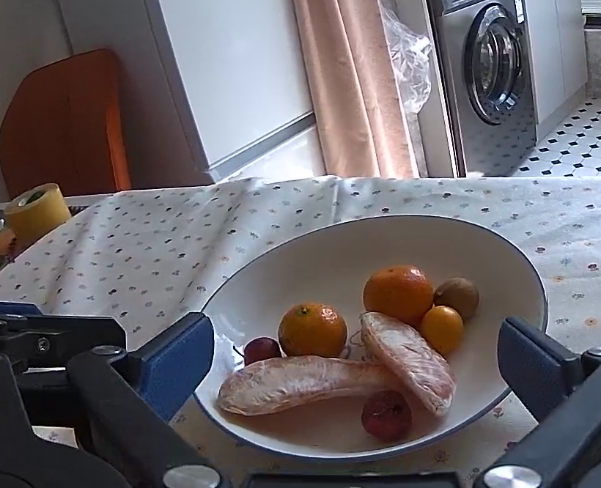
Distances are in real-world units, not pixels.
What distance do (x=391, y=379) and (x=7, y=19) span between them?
4.717 ft

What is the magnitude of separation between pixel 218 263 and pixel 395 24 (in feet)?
3.919

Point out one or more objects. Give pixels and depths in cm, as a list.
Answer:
- white bowl (527, 286): 29.0 cm
- kiwi (456, 295): 31.4 cm
- small yellow citrus (441, 328): 29.9 cm

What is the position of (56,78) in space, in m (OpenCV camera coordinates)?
(-0.630, -0.405, 1.251)

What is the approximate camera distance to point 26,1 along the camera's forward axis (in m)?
1.251

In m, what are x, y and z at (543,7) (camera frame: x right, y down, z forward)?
(1.017, -0.988, 1.987)

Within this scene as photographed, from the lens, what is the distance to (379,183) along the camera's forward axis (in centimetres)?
52.6

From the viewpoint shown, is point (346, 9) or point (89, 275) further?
point (346, 9)

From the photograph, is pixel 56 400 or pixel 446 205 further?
pixel 446 205

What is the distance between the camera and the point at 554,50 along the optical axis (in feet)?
6.927

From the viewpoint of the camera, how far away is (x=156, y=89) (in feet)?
3.715

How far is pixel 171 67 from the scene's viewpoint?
1.059m

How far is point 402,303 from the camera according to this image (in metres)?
0.315

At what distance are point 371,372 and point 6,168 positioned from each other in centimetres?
135.8

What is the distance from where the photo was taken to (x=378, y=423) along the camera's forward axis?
257 mm

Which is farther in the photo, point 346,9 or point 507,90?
point 507,90

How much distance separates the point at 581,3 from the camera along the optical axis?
2.311 meters

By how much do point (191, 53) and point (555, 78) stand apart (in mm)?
1781
